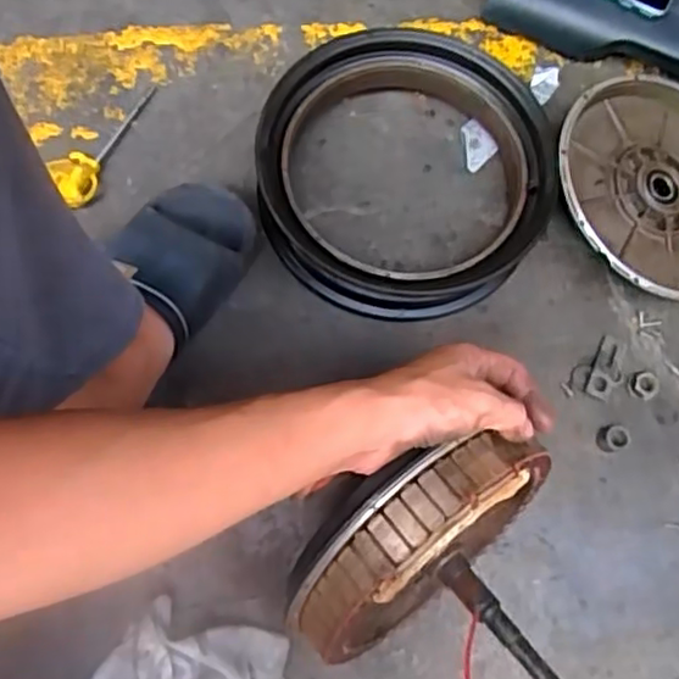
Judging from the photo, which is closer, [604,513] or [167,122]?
[604,513]

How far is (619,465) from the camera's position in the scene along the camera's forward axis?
2.142 feet

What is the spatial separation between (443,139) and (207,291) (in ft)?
0.930

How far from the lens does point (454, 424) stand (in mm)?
430

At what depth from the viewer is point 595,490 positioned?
0.651 metres

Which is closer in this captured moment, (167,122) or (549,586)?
(549,586)

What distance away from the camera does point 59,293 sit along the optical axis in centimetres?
41.8

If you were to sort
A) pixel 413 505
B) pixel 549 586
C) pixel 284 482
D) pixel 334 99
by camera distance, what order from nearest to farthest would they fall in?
pixel 284 482 < pixel 413 505 < pixel 549 586 < pixel 334 99

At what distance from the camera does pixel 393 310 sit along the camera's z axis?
2.173 feet

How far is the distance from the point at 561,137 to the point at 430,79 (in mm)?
143

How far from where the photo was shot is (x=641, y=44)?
2.346ft

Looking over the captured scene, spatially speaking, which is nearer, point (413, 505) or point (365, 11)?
point (413, 505)

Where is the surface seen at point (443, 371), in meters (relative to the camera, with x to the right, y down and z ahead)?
(0.063, 0.019, 0.447)

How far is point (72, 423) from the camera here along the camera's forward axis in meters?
0.333

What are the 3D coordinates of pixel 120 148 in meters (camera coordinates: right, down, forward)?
(-0.211, -0.185, 0.696)

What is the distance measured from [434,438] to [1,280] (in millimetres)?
248

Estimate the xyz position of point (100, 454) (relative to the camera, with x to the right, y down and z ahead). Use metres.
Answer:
(-0.107, 0.051, 0.330)

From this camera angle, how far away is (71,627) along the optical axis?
61.6cm

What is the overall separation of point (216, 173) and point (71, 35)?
0.210 m

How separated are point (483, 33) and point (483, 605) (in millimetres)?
560

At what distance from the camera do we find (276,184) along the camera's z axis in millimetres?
642

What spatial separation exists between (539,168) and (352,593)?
41.6cm

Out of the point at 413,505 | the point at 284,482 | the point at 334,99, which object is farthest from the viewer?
the point at 334,99
